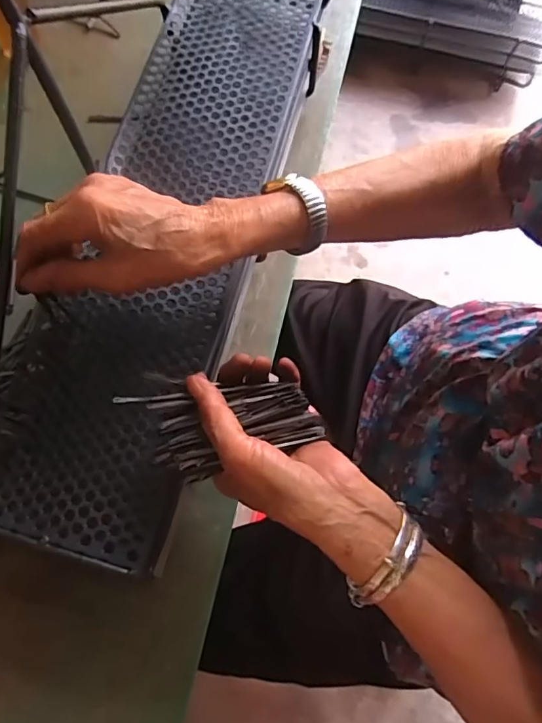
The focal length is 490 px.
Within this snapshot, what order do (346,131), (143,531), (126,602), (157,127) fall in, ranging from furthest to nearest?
1. (346,131)
2. (157,127)
3. (126,602)
4. (143,531)

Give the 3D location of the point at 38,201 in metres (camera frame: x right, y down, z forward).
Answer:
(-0.254, -0.174, 0.518)

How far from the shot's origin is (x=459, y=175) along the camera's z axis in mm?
365

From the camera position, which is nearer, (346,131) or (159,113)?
(159,113)

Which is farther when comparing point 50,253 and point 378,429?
point 378,429

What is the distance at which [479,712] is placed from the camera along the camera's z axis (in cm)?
27.9

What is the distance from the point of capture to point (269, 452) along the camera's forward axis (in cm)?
29.9

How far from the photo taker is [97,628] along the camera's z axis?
389 millimetres

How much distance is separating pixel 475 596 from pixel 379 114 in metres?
1.36

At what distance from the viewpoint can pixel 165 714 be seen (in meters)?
0.38

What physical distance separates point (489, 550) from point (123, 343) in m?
0.29

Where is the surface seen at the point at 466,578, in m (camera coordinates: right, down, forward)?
(0.116, 0.130, 0.301)

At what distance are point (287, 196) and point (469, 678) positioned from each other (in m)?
0.31

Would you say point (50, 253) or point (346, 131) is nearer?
point (50, 253)

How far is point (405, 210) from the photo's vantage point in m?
0.38

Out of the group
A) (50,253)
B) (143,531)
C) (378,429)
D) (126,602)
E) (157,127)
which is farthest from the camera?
(378,429)

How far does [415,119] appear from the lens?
1391 mm

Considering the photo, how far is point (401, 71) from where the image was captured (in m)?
1.40

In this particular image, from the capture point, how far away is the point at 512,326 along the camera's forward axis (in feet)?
1.43

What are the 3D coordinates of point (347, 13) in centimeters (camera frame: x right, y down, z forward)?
(9.3, -43.6, 63.1)

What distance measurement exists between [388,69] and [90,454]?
4.699ft

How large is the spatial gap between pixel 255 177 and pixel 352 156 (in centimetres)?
103.0

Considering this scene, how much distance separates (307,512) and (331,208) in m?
0.21
